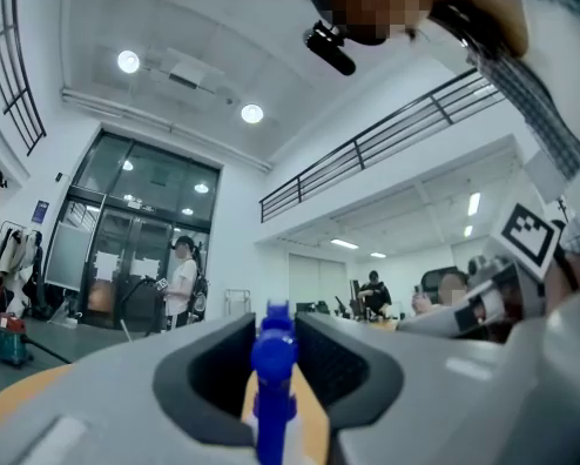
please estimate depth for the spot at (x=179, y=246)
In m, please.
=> 1.514 meters.
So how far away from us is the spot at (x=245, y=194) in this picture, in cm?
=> 433.4 centimeters.
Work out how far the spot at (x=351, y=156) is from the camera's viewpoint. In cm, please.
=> 290.5 centimeters.
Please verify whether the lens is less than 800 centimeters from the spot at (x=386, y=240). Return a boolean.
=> True
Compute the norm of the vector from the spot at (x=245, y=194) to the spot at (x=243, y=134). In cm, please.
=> 167.1 centimeters.
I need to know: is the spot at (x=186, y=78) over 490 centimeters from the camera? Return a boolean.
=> False
